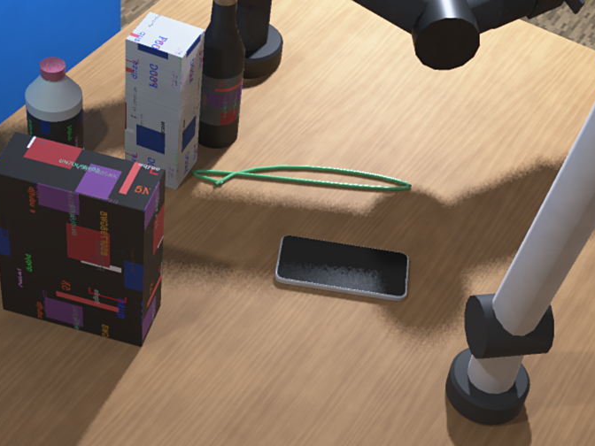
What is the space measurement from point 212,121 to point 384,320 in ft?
1.15

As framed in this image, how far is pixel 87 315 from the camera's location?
4.358 ft

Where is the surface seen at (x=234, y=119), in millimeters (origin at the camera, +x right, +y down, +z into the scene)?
(-81, -132, 1566)

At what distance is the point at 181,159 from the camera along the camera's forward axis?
59.12 inches

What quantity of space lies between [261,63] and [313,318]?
1.434 feet

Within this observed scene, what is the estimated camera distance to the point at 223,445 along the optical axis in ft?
4.14

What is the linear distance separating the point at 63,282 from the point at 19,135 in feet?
0.54

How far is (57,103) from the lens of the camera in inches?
57.05

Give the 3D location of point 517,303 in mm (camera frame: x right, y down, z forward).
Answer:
(214, 79, 1188)

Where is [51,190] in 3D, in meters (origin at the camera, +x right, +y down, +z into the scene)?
(-0.244, -0.032, 1.207)

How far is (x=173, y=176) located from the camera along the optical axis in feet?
4.95

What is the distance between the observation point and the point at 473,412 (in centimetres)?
130.6

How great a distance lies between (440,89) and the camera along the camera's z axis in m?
1.72

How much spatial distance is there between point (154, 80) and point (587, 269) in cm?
57.3

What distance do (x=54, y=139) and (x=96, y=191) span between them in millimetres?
299

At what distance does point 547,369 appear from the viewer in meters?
1.38

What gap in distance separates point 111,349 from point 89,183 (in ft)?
0.71

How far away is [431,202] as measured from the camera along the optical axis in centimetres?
155.7
